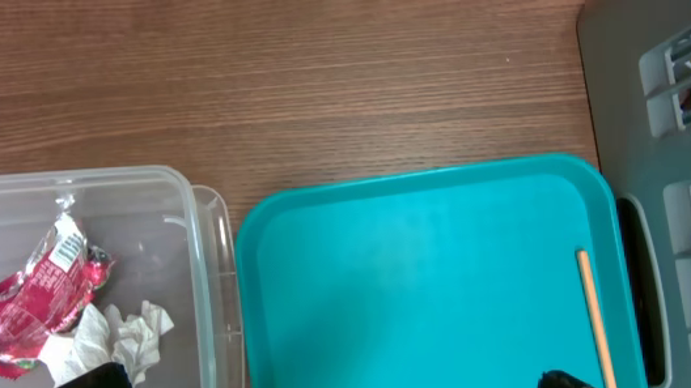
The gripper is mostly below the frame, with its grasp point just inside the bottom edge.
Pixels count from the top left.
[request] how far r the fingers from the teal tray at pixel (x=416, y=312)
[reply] 256 mm
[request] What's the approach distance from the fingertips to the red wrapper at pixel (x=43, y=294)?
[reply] 178 mm
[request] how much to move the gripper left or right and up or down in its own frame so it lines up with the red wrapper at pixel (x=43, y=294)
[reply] left 205 mm, down 96 mm
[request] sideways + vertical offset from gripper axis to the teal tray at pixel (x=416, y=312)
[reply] right 66 mm, down 133 mm
